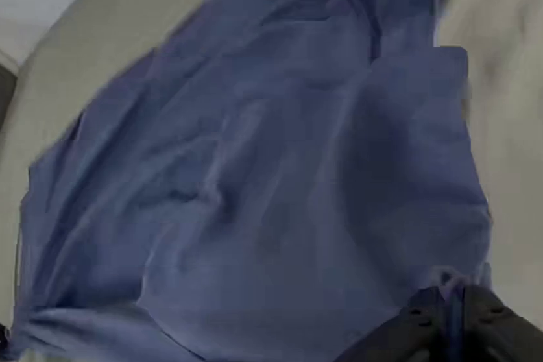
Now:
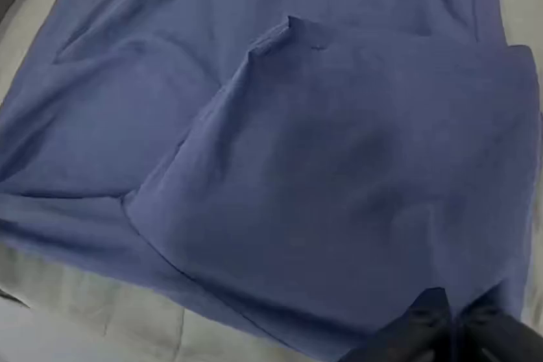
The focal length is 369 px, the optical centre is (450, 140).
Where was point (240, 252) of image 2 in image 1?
moved
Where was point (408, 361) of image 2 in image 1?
on the gripper
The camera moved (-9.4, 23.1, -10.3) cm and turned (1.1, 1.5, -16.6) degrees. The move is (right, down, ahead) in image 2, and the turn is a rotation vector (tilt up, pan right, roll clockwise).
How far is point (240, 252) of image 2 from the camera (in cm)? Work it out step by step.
Same point in image 1: it moved, so can't triangulate
Estimated depth ≈ 14.9 cm
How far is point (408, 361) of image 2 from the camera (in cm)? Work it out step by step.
Same point in image 1: it moves with the camera, so can't triangulate
Estimated depth ≈ 7.1 cm
